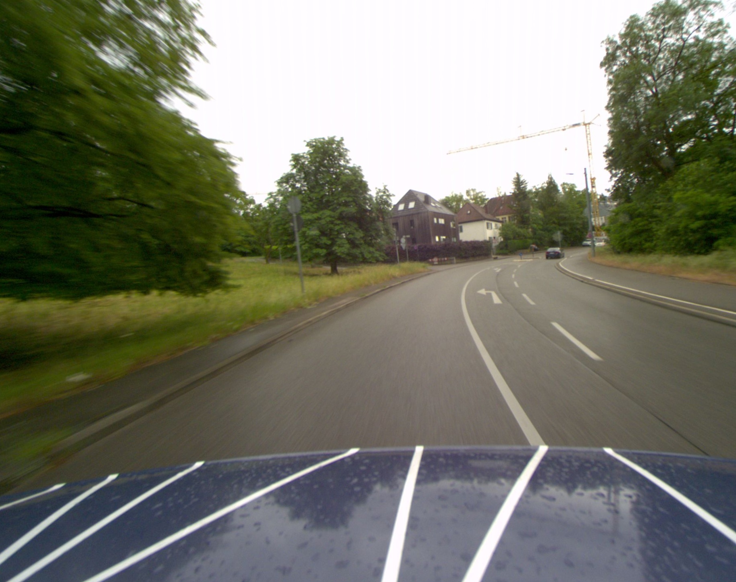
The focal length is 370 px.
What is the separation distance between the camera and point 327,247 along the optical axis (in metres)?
33.4

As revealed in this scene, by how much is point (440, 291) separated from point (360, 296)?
3654mm

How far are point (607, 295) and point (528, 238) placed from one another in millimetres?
59714

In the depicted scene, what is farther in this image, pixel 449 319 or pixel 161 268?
pixel 161 268

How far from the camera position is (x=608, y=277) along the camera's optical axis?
56.4 ft

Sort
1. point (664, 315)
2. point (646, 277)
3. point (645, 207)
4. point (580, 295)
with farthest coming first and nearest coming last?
point (645, 207) > point (646, 277) > point (580, 295) > point (664, 315)

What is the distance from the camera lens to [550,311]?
9.77 meters

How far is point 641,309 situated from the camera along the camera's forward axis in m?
9.33

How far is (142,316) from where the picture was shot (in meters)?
14.1

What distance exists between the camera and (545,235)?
7288 centimetres

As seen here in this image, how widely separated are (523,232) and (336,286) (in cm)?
5825

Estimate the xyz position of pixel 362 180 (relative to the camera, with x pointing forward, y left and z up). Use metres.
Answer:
(32.30, 0.26, 9.83)

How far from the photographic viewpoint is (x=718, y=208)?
16949 millimetres

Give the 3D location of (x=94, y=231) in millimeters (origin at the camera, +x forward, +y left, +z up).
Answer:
(9145, 6010, 1378)

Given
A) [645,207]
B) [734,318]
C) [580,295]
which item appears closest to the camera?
[734,318]

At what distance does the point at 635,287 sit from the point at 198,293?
14.9 metres

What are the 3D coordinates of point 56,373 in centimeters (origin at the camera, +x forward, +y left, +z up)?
(770, 553, -144)

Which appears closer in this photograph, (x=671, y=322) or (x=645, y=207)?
(x=671, y=322)

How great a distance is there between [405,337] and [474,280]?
46.8 ft

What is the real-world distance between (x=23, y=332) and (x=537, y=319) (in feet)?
46.7

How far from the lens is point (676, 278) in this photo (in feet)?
43.7

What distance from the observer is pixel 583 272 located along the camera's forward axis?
21.5 meters
